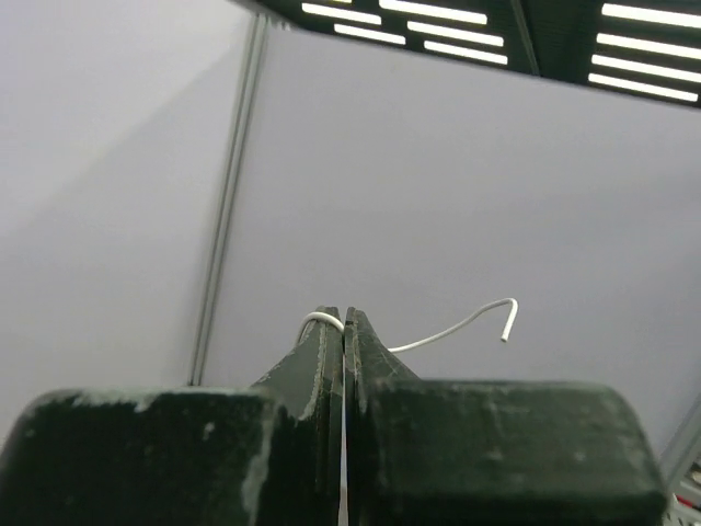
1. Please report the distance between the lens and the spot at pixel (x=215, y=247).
105.4 cm.
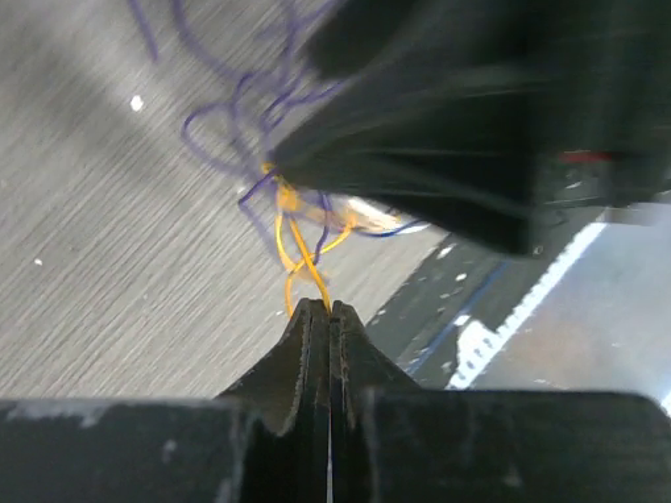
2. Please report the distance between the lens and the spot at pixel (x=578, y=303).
44.9 cm.
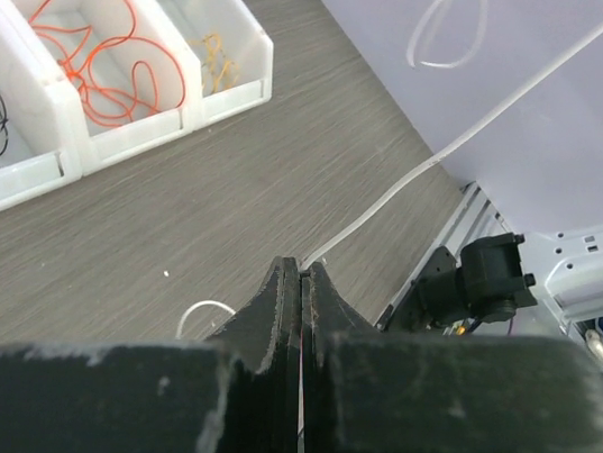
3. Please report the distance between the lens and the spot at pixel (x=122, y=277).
37.1 cm.
